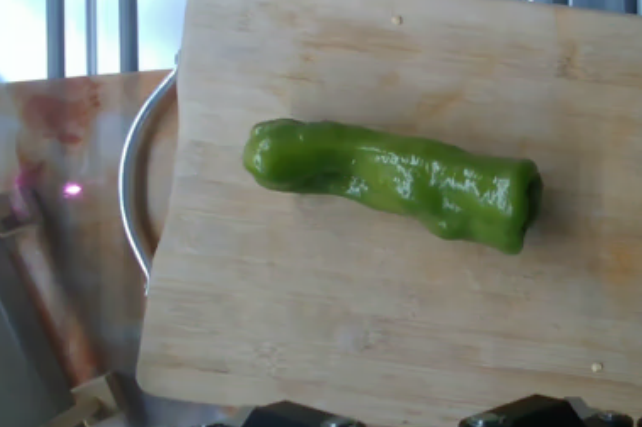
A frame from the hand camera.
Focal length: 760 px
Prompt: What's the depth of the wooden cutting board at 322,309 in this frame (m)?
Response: approx. 0.408 meters

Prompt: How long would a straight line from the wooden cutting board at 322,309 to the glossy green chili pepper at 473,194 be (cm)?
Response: approx. 10.9 centimeters

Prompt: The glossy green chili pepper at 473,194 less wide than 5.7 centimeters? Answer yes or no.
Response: yes

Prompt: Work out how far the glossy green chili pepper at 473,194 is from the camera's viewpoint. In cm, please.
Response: approx. 36.3 centimeters

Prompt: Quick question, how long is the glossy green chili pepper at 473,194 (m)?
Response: approx. 0.145 meters

